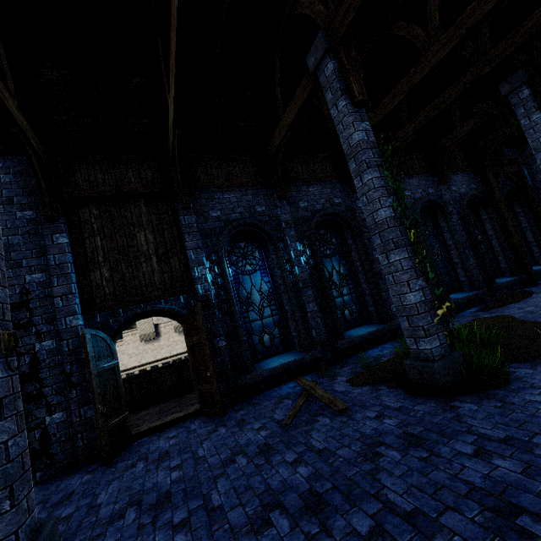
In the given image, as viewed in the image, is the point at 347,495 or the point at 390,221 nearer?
the point at 347,495

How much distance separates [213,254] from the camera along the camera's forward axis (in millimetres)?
7527

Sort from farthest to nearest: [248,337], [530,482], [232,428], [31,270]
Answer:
[248,337] > [31,270] > [232,428] > [530,482]

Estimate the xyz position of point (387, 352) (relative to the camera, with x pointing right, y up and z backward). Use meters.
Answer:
(3.34, -2.35, -7.71)

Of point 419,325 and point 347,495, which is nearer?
point 347,495

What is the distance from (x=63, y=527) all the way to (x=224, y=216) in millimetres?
6735

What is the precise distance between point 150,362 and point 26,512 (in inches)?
953

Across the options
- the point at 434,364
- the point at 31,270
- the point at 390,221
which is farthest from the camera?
the point at 31,270

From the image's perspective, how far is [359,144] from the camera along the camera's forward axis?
16.8ft

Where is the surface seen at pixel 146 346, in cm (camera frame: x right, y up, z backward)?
(-1134, -693, -2477)

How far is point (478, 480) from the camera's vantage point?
2.53 meters

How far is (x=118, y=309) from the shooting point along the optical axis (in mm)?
6488

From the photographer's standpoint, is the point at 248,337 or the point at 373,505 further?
the point at 248,337

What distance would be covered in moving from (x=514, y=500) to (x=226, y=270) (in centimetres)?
627

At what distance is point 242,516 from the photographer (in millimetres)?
2904

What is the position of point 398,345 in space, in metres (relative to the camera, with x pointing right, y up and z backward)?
(3.89, -2.27, -8.21)

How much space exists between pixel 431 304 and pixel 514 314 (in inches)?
225

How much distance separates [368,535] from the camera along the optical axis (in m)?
2.28

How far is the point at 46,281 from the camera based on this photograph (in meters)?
6.03

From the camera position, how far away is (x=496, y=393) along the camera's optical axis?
13.0ft

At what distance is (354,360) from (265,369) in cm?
272

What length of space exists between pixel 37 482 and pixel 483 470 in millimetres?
7336

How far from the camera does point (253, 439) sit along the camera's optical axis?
15.1ft
